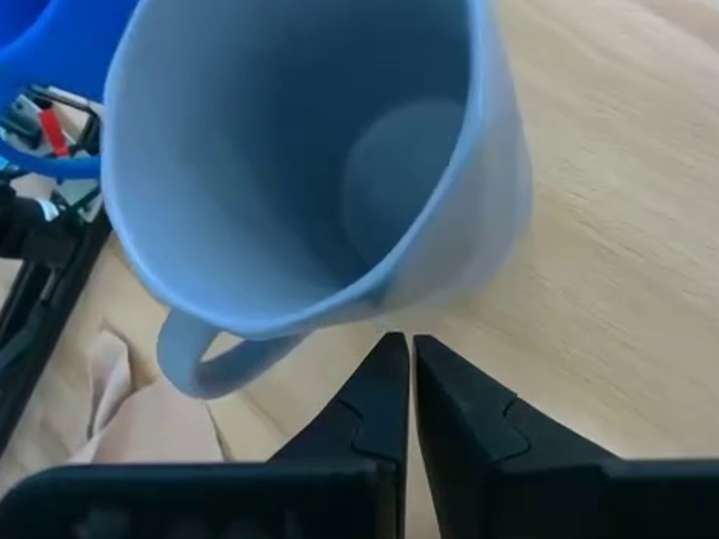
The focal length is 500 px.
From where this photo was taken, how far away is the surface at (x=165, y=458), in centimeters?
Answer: 41.2 centimetres
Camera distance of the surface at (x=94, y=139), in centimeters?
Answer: 48.9 centimetres
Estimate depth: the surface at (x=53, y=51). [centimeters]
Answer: 17.5 centimetres
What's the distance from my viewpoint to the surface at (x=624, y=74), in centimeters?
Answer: 30.0 centimetres
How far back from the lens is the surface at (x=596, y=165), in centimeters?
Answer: 30.5 centimetres
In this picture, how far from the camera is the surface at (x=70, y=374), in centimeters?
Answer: 51.5 centimetres
